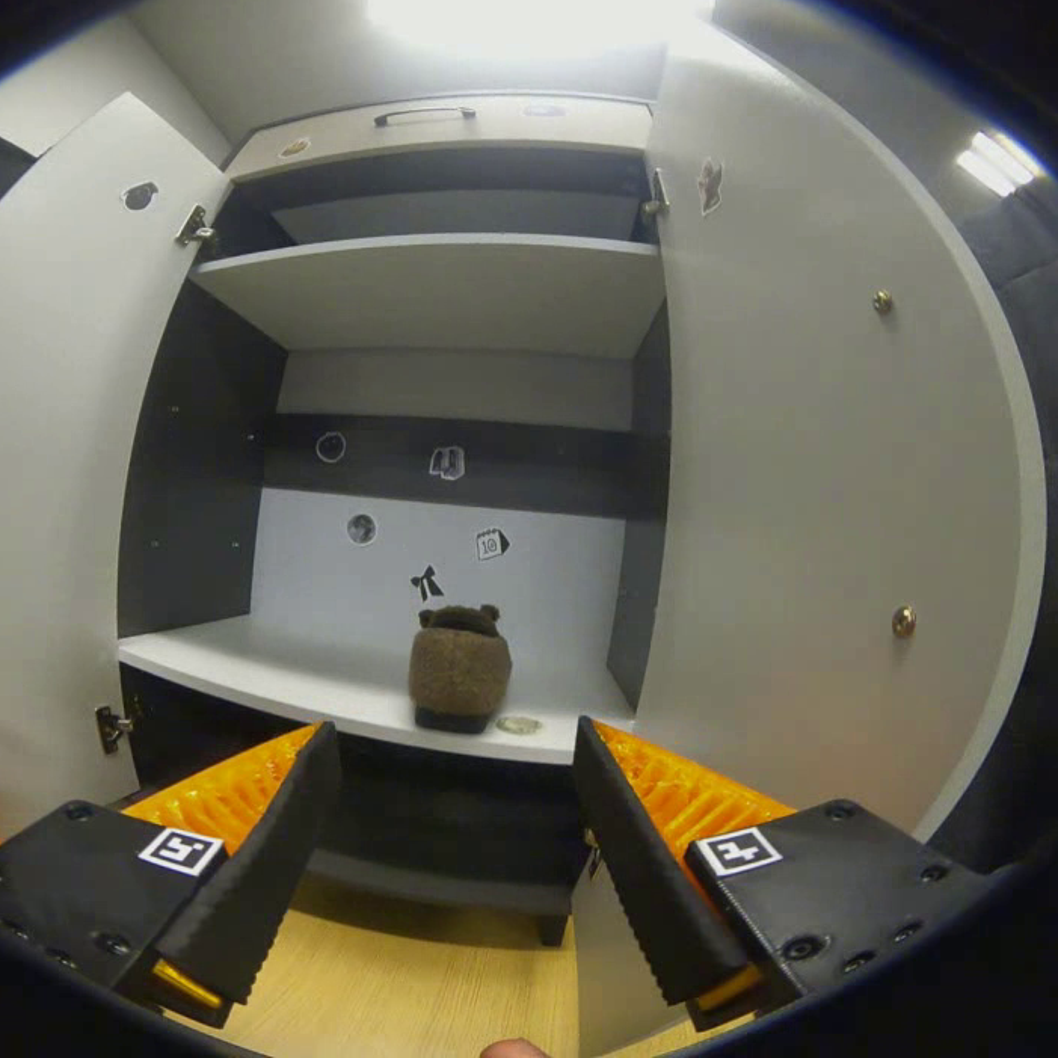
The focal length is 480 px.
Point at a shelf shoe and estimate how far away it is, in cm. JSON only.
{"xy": [459, 670], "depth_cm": 33.1}
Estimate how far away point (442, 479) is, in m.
0.60
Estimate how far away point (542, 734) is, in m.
0.34
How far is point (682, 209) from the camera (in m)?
0.26
